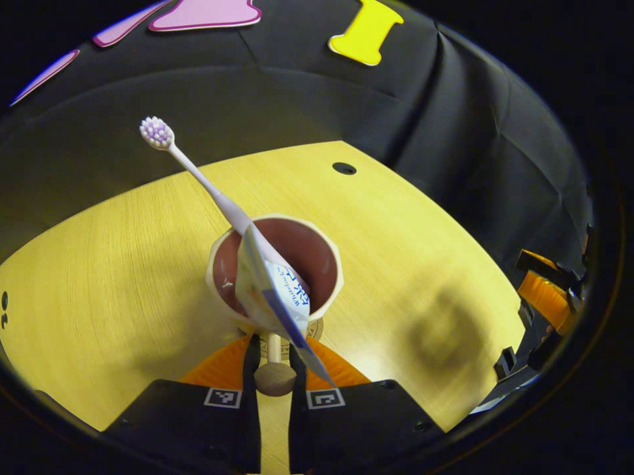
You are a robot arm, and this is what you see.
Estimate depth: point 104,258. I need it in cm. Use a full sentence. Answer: Looking through the camera, point 104,258 is about 17.4 centimetres away.
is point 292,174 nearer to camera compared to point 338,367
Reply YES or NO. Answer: NO
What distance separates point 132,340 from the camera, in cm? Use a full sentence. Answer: The estimated depth of point 132,340 from the camera is 13.0 centimetres.
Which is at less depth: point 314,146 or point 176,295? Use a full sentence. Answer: Between point 314,146 and point 176,295, the one more in the foreground is point 176,295.
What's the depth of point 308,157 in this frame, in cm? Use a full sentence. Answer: From the viewpoint of this photo, point 308,157 is 42.5 centimetres away.
